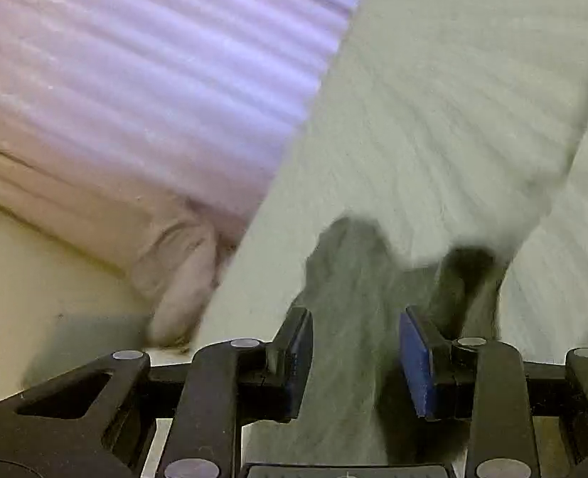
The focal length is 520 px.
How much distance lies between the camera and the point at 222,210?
227.8 cm

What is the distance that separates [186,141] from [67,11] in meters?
0.76

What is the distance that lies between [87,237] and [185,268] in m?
0.61

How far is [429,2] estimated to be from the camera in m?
0.61

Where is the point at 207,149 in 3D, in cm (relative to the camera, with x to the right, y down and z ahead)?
(-36.3, -36.5, 217.9)

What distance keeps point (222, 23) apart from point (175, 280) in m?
1.03

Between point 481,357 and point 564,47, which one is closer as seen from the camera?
point 481,357

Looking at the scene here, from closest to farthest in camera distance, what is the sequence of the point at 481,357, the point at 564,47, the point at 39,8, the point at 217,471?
the point at 217,471 < the point at 481,357 < the point at 564,47 < the point at 39,8

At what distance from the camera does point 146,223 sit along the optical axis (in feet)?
7.59

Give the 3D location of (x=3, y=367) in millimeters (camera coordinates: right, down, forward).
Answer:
(-1041, 475, 1671)

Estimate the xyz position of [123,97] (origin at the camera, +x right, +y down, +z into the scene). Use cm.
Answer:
(-72.1, -57.6, 209.6)

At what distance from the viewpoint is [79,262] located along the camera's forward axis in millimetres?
2327

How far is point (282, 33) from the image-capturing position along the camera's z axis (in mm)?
1975

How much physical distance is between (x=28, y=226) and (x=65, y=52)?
0.83m

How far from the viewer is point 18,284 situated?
6.568ft

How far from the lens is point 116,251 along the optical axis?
2380 mm

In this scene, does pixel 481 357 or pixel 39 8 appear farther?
pixel 39 8

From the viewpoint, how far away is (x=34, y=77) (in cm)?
203.2

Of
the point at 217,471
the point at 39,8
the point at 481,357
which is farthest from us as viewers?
the point at 39,8

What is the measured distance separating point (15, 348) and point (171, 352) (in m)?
0.60

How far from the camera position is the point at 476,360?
0.305 ft

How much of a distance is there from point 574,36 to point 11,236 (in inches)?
95.54
